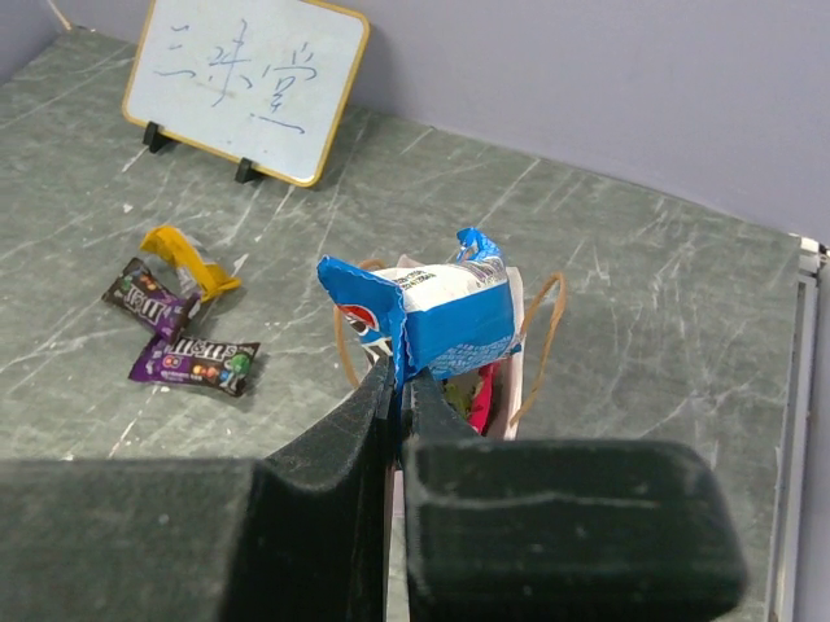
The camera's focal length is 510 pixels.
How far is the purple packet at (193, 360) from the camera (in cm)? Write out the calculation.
Real span ≈ 4.7 cm
Edges: (190, 384), (197, 339)
Span in the image = sqrt((197 - 190)^2 + (384 - 339)^2) = 46 px
Depth = focal length * real span / span in the image = 510 * 4.7 / 46 = 52.1 cm
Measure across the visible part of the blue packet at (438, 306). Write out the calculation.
Real span ≈ 4.9 cm
Edges: (351, 324), (510, 292)
Span in the image = sqrt((510 - 351)^2 + (324 - 292)^2) = 162 px
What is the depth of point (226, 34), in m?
0.63
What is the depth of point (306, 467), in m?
0.07
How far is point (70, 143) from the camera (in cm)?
69.1
